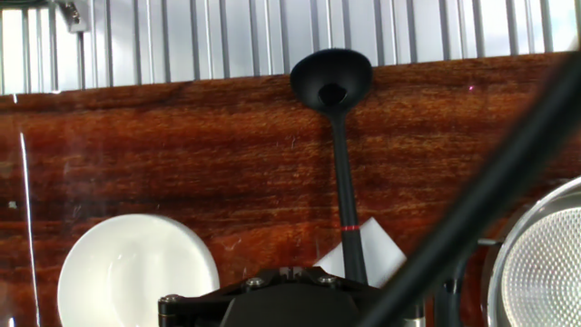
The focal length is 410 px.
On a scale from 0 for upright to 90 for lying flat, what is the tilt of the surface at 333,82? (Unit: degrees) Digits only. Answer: 74
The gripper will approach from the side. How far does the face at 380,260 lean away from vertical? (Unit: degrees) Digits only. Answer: 89
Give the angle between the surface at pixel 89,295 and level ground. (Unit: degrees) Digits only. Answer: 74
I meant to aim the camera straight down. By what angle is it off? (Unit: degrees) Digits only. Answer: 7
